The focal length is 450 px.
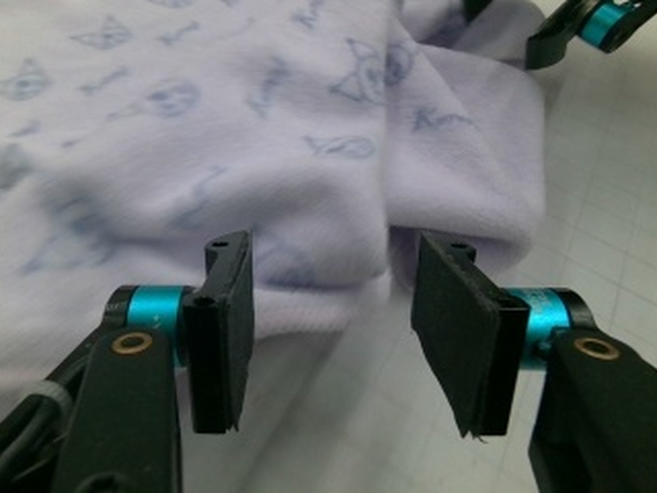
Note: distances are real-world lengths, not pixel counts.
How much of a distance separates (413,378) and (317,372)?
0.115ft

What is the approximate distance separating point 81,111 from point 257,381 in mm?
151

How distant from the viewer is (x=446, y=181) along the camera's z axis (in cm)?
16.0

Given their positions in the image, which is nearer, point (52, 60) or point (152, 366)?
point (152, 366)

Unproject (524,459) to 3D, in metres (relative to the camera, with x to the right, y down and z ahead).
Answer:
(0.065, 0.072, 0.155)

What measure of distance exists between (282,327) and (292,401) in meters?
0.035

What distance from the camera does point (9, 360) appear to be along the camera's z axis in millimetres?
109

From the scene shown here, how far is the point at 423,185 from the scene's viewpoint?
15.6 centimetres

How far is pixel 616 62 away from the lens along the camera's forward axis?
0.963 ft

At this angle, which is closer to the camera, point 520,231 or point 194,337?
point 194,337

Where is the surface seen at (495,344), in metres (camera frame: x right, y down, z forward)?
(0.026, 0.015, 0.073)

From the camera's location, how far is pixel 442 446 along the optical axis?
0.152 m

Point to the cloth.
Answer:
(196, 155)

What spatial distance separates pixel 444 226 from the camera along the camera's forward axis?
6.11 inches

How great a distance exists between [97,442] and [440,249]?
0.235ft

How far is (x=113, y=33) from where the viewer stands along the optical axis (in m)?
0.233

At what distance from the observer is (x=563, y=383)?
6.8cm

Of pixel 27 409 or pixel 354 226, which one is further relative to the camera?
pixel 354 226
